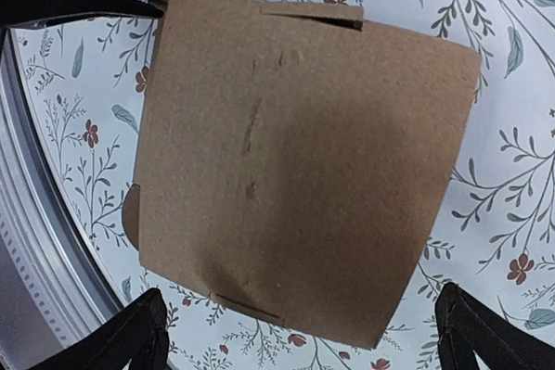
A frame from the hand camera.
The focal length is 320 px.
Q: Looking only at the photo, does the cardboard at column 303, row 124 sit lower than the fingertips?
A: no
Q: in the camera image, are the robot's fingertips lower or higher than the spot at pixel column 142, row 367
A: higher
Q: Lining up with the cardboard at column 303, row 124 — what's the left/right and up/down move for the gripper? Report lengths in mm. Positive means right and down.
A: [1, -53]
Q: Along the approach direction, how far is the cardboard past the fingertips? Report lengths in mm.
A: 25
